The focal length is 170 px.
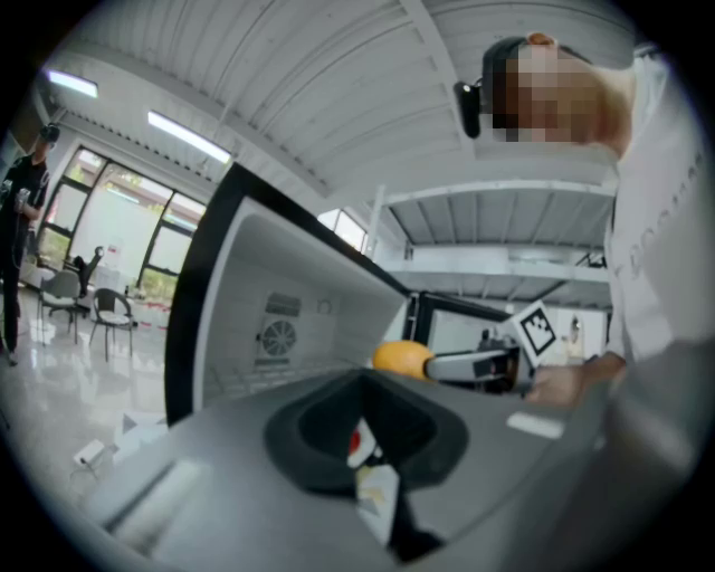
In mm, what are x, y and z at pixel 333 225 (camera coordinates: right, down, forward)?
(-654, -1554, 4099)

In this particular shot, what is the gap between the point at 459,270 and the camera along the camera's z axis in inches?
24.55

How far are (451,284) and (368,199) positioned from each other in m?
1.635

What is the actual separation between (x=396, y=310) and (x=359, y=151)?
1.980m

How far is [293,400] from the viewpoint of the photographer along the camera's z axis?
63 millimetres

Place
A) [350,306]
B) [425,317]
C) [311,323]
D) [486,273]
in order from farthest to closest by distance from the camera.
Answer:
1. [486,273]
2. [350,306]
3. [311,323]
4. [425,317]

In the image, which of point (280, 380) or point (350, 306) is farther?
point (350, 306)

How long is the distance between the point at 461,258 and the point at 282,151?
230.7 cm

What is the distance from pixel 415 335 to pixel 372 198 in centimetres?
200.5

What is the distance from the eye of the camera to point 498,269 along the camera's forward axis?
537 millimetres

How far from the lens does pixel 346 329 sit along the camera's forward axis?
1.519 ft

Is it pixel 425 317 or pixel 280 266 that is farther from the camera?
pixel 425 317

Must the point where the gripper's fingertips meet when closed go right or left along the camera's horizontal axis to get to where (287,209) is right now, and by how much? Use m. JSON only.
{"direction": "left", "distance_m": 0.072}

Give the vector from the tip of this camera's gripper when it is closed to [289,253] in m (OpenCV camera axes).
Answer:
(-0.094, -0.095, 0.087)

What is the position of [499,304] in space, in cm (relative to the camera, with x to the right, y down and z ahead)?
(93.4, 12.1, 92.7)

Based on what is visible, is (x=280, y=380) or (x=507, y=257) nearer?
(x=280, y=380)

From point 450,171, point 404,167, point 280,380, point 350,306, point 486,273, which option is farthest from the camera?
point 404,167

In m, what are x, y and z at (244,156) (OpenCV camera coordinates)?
(-1.609, -1.812, 1.734)

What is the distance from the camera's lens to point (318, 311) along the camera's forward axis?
0.441 meters

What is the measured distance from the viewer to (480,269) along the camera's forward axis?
0.578 m

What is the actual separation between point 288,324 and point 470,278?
77.6cm

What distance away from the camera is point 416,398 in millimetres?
63

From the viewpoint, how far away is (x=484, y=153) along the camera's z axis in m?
1.086

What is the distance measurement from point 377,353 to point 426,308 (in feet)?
0.683

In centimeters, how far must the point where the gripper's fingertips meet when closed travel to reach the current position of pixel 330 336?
39.0

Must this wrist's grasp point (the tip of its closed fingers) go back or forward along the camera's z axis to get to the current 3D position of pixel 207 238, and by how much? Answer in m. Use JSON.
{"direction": "back", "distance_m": 0.020}

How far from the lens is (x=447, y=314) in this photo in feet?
1.252
